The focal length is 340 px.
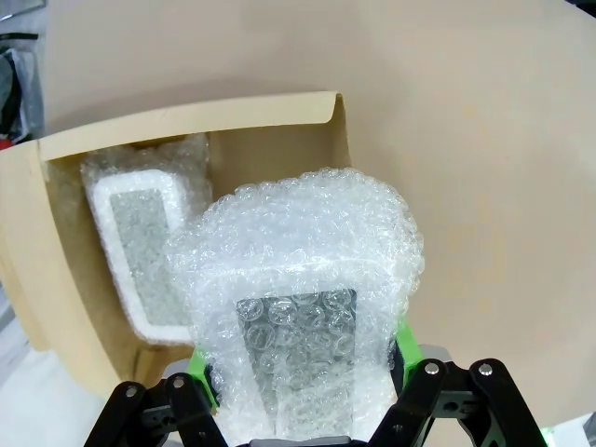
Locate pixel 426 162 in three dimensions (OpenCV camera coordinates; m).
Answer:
(0.096, -0.051, 0.245)

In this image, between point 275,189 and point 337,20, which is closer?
point 275,189

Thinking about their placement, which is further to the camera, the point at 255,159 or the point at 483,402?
the point at 255,159

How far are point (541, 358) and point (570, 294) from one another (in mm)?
100

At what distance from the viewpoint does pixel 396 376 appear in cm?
11.5

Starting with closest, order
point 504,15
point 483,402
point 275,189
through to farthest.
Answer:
point 483,402 < point 275,189 < point 504,15

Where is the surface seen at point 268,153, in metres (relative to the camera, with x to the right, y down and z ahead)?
(-0.024, -0.056, 0.246)

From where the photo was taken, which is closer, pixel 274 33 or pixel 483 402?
pixel 483 402

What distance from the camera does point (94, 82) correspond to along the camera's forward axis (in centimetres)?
22.3

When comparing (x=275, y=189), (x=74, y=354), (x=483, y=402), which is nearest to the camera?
(x=483, y=402)

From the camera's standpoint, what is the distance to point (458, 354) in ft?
1.065

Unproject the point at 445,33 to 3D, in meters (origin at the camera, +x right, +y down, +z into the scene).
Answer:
(0.107, -0.143, 0.204)

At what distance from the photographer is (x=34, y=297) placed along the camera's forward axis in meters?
0.225

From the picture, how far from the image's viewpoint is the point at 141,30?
208 mm

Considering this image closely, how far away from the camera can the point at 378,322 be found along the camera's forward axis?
0.365 ft

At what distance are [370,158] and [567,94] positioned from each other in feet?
0.637

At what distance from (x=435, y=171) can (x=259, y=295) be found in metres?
0.198

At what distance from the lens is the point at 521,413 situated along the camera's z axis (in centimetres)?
7.2

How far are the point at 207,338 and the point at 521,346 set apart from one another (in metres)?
0.377

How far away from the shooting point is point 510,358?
0.330 meters

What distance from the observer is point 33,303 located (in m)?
0.231

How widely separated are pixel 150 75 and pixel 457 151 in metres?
0.244

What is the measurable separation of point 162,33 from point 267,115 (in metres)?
0.143
